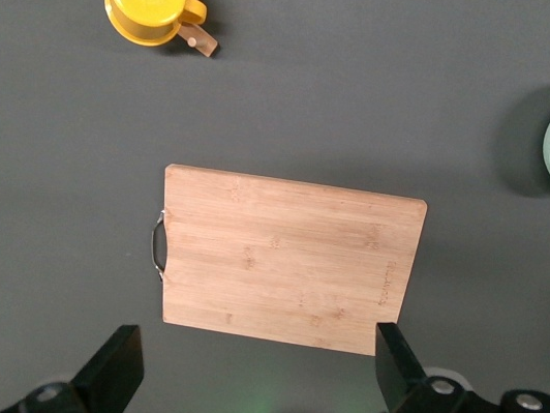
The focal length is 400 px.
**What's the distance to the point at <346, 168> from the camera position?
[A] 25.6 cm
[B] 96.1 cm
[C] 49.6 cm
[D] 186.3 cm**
C

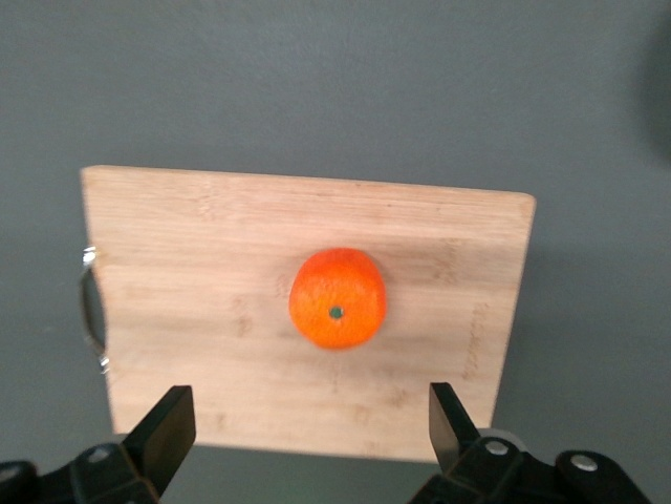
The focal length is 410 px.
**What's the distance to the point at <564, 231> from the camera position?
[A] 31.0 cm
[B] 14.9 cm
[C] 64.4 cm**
A

